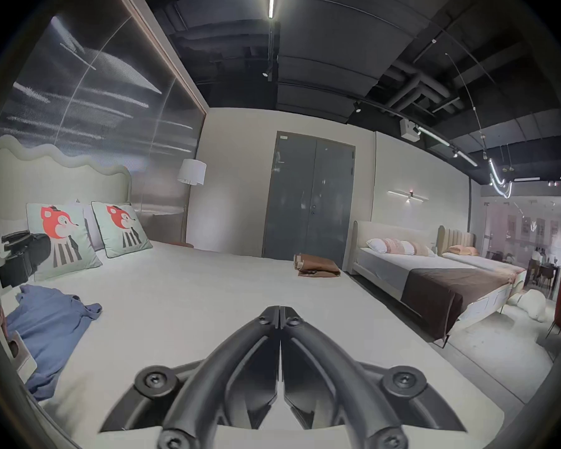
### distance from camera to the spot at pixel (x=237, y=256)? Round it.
4 feet

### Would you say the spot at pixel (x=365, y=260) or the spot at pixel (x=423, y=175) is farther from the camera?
the spot at pixel (x=423, y=175)

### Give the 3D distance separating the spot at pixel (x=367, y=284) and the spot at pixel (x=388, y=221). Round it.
5 feet

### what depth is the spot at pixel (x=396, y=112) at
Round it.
7 feet

